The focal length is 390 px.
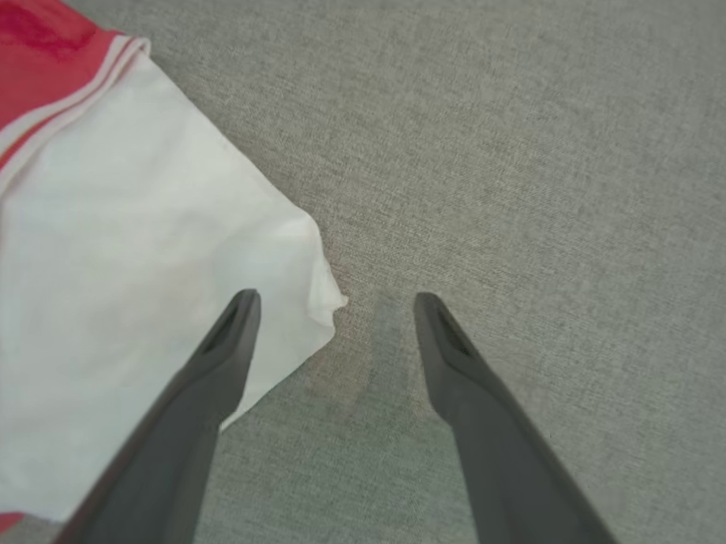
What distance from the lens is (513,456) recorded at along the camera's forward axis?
0.220 feet

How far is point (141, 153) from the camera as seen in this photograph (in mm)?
113

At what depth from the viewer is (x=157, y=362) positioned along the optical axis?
0.12 meters

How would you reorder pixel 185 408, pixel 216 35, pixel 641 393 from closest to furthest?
pixel 185 408 → pixel 216 35 → pixel 641 393

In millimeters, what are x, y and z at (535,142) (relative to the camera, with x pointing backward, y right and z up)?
(-156, 66, 50)

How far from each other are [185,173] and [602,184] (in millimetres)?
156

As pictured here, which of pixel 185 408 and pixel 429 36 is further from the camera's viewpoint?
pixel 429 36

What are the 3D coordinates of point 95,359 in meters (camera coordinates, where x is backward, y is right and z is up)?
(-0.114, -0.084, -0.028)

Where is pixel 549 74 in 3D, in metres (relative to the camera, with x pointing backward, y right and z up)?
(-0.159, 0.073, 0.078)

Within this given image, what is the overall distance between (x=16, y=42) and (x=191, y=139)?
74mm

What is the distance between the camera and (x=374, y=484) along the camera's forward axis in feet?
0.47

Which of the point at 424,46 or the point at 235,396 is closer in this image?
the point at 235,396

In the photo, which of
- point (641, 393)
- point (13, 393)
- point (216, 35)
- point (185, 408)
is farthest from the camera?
point (641, 393)

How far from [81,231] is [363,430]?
0.377ft

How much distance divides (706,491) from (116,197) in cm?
25.5

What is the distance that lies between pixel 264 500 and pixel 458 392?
0.10 m

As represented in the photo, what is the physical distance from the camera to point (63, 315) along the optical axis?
111mm

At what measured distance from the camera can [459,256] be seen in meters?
0.15

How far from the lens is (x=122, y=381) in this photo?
116 mm

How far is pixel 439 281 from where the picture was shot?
14.6 centimetres

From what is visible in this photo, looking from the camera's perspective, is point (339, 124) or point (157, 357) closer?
point (157, 357)

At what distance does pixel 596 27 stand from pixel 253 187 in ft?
0.51

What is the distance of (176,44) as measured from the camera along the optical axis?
0.13 metres
